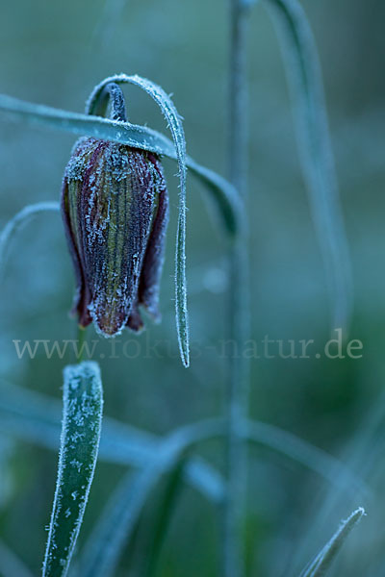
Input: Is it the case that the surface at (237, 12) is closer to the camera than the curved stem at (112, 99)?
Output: nope
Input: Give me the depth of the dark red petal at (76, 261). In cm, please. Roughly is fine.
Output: approx. 16 cm
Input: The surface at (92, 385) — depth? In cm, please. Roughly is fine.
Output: approx. 15 cm
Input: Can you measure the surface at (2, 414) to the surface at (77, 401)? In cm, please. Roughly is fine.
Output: approx. 6 cm
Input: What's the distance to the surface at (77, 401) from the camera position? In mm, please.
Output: approx. 146 mm
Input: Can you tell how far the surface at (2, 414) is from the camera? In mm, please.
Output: approx. 202 mm
